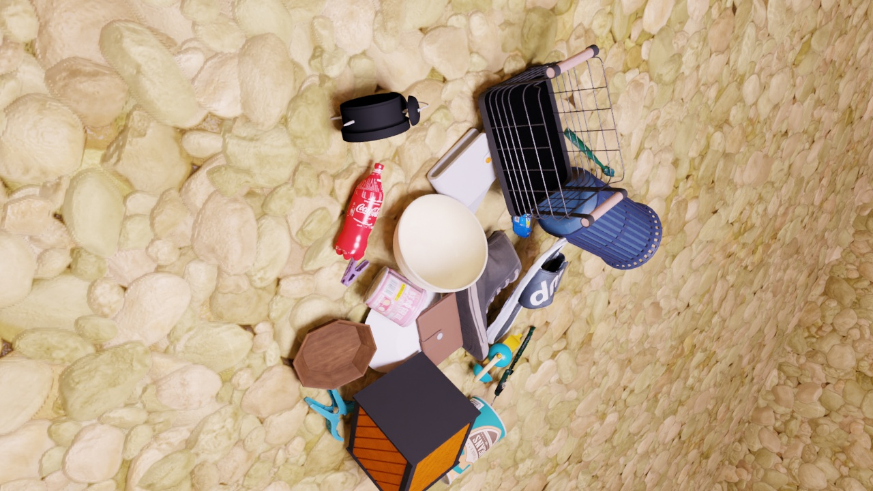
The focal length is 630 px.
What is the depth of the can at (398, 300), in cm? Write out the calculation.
Edge pixels: (372, 282), (420, 313)
True span across the view ≈ 8.6 cm
Span in pixels = √((420 − 372)² + (313 − 282)²) = 57 px
Distance = focal length × true span / span in pixels = 630 × 8.6 / 57 = 95.1 cm
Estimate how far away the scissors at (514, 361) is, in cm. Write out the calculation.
Edge pixels: (535, 326), (492, 401)
True span across the view ≈ 16.6 cm
Span in pixels = √((535 − 492)² + (401 − 326)²) = 86 px
Distance = focal length × true span / span in pixels = 630 × 16.6 / 86 = 121.6 cm
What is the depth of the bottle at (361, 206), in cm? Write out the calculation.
Edge pixels: (380, 163), (345, 259)
True span across the view ≈ 14.4 cm
Span in pixels = √((380 − 345)² + (259 − 163)²) = 102 px
Distance = focal length × true span / span in pixels = 630 × 14.4 / 102 = 88.9 cm
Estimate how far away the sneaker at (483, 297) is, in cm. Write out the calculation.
Edge pixels: (506, 236), (463, 347)
True span across the view ≈ 20.7 cm
Span in pixels = √((506 − 463)² + (347 − 236)²) = 119 px
Distance = focal length × true span / span in pixels = 630 × 20.7 / 119 = 109.6 cm
